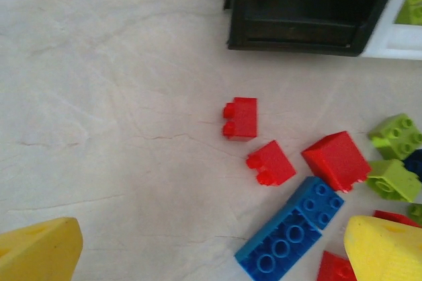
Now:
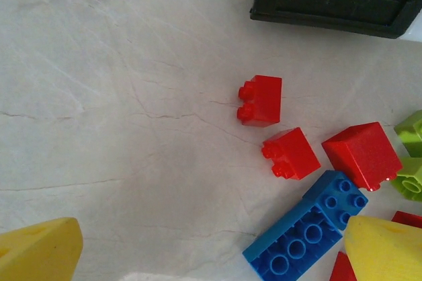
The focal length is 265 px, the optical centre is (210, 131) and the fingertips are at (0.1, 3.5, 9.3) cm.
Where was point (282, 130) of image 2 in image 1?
[263, 143]
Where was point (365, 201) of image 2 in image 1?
[340, 202]
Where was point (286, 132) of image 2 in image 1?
[265, 144]
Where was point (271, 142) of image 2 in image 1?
[253, 154]
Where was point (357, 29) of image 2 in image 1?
[322, 51]
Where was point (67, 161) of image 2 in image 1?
[76, 181]
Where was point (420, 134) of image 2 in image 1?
[388, 138]
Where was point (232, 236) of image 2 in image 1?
[225, 240]
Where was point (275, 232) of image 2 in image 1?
[262, 234]
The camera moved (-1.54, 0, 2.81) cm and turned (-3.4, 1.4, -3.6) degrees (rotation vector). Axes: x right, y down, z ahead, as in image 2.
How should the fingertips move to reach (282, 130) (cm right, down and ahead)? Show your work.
Match in image 1: (263, 143)
Lens distortion: small
Corrected for the turn = (263, 143) rotated by (3.4, -1.4, 3.6) degrees = (256, 130)
Parallax in x = 256 - 282 = -26 px
Pixels from centre = 256 - 210 = 46 px
Depth = (focal length × move right - pixels from centre × move ahead) / parallax = (265 × (-1.54) - 46 × 2.81) / (-26) = (-408.1 - 129.26) / (-26) = -537.36 / (-26) = 20.7 cm
Right of the camera = (x - centre x) × depth / focal length = (282 - 210) × 20.7 / 265 = 5.6 cm
Down from the camera = (y - centre y) × depth / focal length = (130 - 131) × 20.7 / 265 = -0.1 cm
Offset = (right, down, depth) - fingertips = (5.6, -0.1, 20.7) - (0.1, 3.5, 9.3) = (5.5, -3.6, 11.4) cm
Between the fingers? no
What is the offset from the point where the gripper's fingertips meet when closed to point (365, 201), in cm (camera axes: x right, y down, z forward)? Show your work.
Match in image 1: (340, 202)
Lens distortion: small
Corrected for the turn = (340, 202) rotated by (3.4, -1.4, 3.6) degrees = (326, 192)
Parallax in x = 326 - 365 = -39 px
Pixels from centre = 326 - 210 = 116 px
Depth = (focal length × move right - pixels from centre × move ahead) / parallax = (265 × (-1.54) - 116 × 2.81) / (-39) = (-408.1 - 325.96) / (-39) = -734.06 / (-39) = 18.8 cm
Right of the camera = (x - centre x) × depth / focal length = (365 - 210) × 18.8 / 265 = 11.0 cm
Down from the camera = (y - centre y) × depth / focal length = (201 - 131) × 18.8 / 265 = 5.0 cm
Offset = (right, down, depth) - fingertips = (11.0, 5.0, 18.8) - (0.1, 3.5, 9.3) = (10.9, 1.5, 9.5) cm
Between the fingers? no
